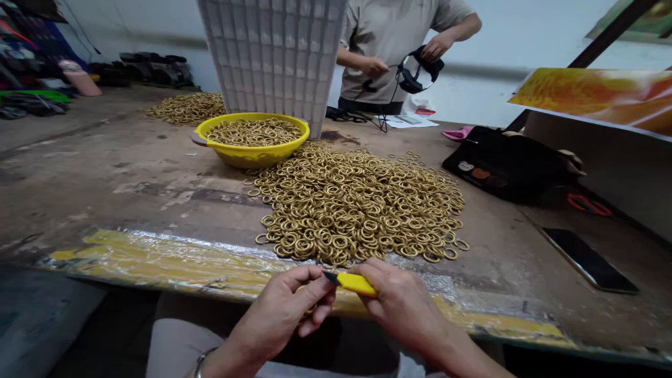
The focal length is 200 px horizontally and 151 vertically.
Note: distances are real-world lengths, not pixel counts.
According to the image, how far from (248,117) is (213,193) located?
1.302ft

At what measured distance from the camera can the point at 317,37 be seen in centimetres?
48.7

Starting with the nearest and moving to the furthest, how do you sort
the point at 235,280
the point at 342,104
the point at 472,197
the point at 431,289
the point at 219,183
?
1. the point at 235,280
2. the point at 431,289
3. the point at 219,183
4. the point at 472,197
5. the point at 342,104

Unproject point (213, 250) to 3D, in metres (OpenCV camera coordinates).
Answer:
(-0.228, 0.149, 0.386)

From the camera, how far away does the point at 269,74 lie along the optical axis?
0.574 metres

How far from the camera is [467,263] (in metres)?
0.440

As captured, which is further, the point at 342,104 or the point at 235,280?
the point at 342,104

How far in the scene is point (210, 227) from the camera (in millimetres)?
423

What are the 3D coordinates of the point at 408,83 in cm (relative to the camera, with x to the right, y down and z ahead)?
(27.7, -54.5, 74.7)

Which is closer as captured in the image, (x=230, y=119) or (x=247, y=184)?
(x=247, y=184)

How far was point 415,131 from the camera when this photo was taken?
98.9 centimetres

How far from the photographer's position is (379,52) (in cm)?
88.5

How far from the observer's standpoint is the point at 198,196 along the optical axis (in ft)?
1.597

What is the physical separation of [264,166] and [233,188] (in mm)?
115

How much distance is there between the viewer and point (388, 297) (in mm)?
245

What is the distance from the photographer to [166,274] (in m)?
0.345

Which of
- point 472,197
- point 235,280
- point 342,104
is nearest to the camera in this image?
point 235,280

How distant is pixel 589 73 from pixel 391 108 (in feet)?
2.553

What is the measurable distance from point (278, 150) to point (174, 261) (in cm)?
37.8

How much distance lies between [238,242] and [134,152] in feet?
1.841

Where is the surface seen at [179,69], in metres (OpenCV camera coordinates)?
(-1.530, -1.551, 1.771)

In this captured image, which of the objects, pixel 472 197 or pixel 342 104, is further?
pixel 342 104

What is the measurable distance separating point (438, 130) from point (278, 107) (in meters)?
0.823
